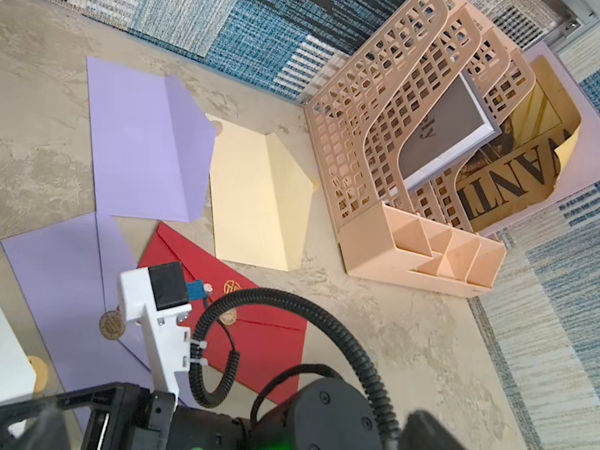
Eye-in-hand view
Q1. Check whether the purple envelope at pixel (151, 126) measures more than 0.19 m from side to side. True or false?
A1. false

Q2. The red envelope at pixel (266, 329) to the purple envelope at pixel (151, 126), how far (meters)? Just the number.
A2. 0.276

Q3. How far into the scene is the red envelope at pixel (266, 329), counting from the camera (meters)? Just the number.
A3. 0.478

